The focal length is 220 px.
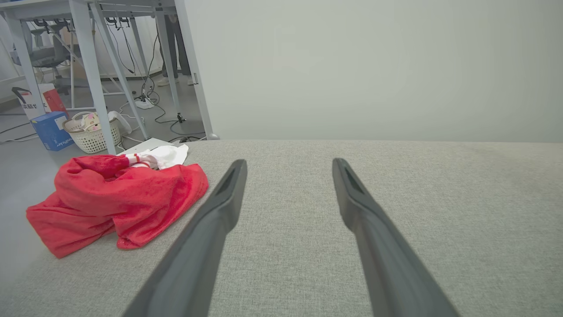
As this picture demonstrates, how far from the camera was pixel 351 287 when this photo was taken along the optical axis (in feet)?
0.627

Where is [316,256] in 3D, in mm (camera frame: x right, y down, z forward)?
(36, 107, 217)

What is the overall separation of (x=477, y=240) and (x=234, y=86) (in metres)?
0.596

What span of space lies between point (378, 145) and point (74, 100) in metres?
2.320

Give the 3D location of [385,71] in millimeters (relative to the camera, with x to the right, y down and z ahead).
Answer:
(264, -202, 533)

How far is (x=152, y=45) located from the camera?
2.142 m

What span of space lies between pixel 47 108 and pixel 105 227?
5.730ft

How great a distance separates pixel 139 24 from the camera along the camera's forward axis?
1.995 m

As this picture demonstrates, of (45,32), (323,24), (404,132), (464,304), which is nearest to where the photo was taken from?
(464,304)

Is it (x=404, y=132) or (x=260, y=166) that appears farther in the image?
(x=404, y=132)

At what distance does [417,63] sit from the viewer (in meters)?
0.511

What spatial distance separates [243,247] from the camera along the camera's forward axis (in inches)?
9.04

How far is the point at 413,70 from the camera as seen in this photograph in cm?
52.1

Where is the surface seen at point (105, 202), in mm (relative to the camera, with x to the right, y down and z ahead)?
(-174, 51, 207)

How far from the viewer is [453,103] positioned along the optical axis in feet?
1.796

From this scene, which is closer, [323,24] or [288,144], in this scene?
[288,144]

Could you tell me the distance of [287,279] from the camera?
199mm

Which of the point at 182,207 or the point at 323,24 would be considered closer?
the point at 182,207

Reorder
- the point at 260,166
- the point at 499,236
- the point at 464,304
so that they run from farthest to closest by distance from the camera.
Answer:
the point at 260,166 > the point at 499,236 > the point at 464,304

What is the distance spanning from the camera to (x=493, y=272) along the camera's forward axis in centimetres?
19.1

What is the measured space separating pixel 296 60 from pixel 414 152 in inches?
13.99

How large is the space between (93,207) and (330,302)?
24.5cm

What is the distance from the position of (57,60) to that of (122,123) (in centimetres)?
117.2
